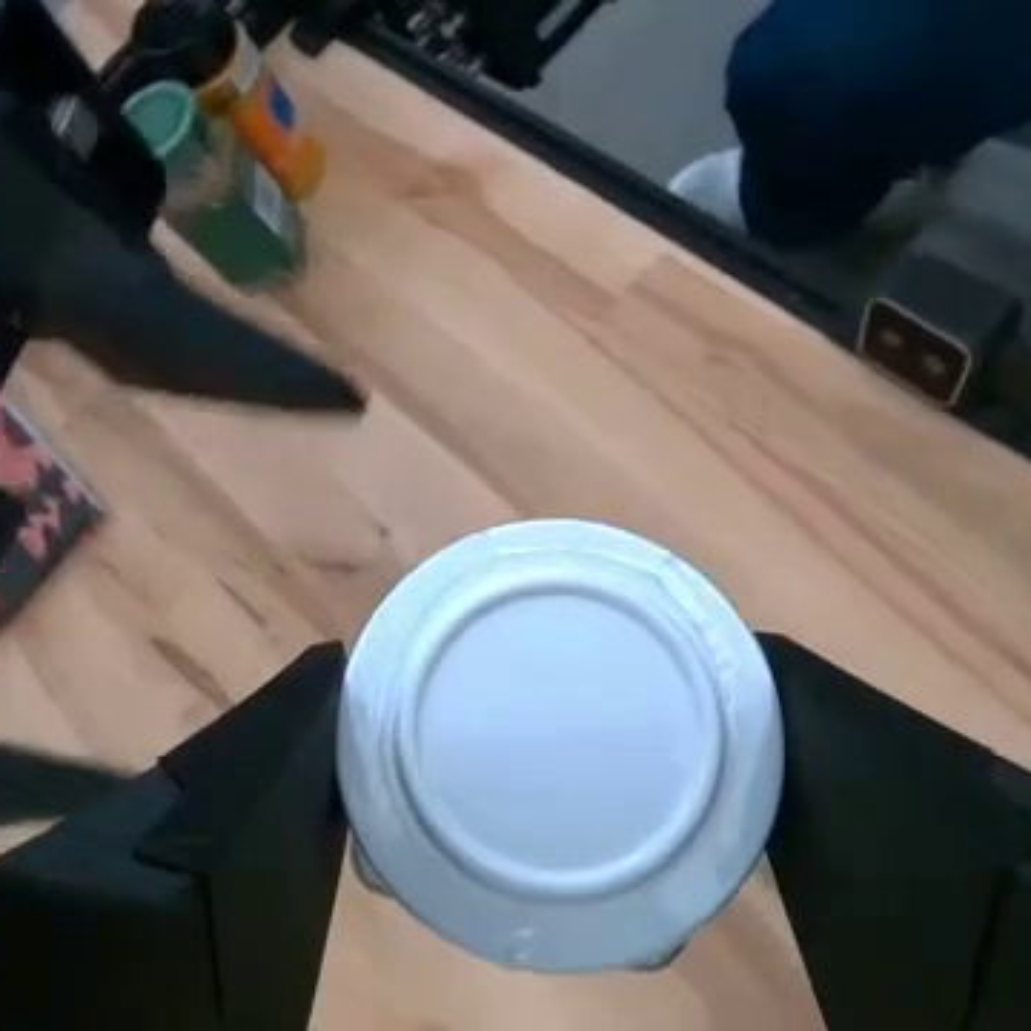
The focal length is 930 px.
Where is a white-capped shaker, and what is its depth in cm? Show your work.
Pixel: (557, 743)
Opposite edges: (559, 519), (559, 972)
Size in the image = 972 - 519 = 453 px
True size ≈ 4.3 cm
Distance = focal length × true size / size in the image = 930 × 4.3 / 453 = 8.8 cm
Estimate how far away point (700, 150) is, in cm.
125.5
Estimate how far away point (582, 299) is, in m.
0.431
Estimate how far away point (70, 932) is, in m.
0.044
